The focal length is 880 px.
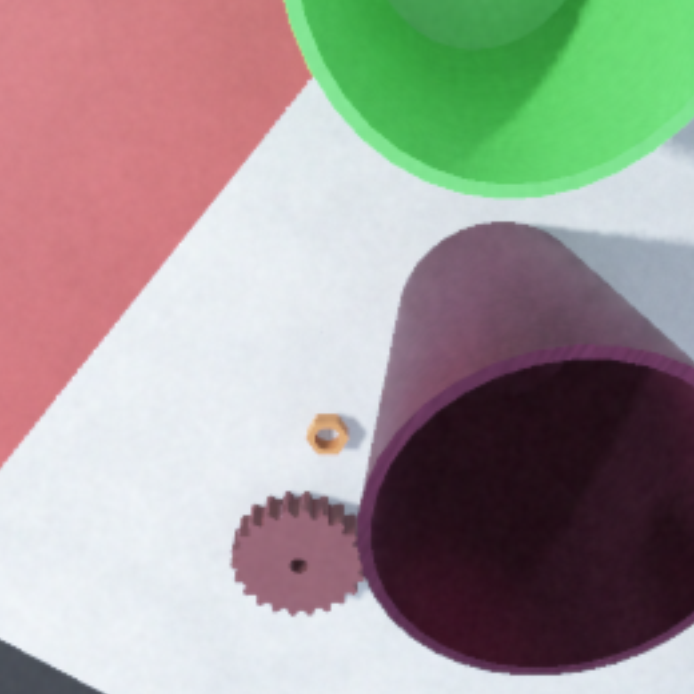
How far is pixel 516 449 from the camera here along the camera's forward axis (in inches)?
10.75

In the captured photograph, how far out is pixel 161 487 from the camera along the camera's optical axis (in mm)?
318

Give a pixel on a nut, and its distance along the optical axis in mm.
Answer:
(329, 423), 298 mm

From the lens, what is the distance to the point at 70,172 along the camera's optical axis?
27.3 cm

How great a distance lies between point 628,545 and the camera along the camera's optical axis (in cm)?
22.2

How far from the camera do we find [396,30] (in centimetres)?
23.6

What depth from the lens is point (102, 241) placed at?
28.2cm

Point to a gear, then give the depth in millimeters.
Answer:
(297, 553), 315 millimeters

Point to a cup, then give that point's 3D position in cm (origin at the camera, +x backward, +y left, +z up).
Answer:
(548, 465), at (-26.3, -6.1, -3.6)

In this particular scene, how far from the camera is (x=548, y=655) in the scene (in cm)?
20.6

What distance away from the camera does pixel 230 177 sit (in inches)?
10.74
